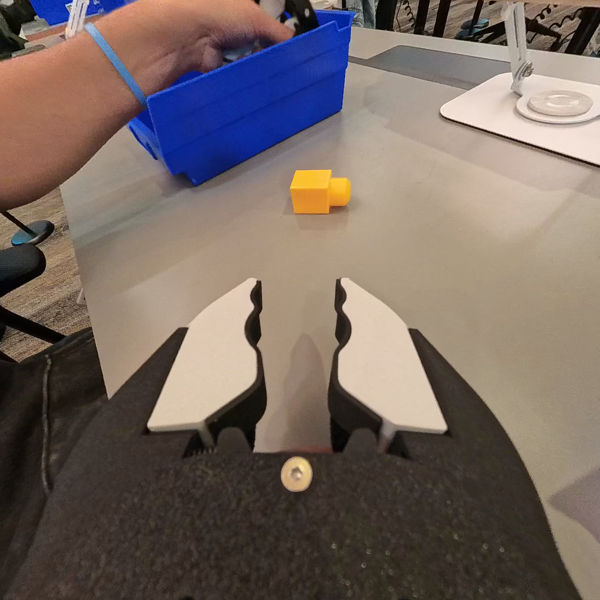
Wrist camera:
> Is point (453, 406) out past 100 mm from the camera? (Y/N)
N
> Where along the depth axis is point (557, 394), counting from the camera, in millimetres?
Point (557, 394) has a depth from the camera of 153 mm.
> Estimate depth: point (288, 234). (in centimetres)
Seen from the camera, point (288, 234) lies at a depth of 26.2 cm.
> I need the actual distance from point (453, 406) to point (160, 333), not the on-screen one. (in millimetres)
A string stretched from point (453, 406) to point (160, 333) would measure 219 mm.
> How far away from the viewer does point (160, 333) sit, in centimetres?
The estimated depth of point (160, 333) from the camera is 21.6 cm.
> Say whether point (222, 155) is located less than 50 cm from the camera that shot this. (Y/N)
Y
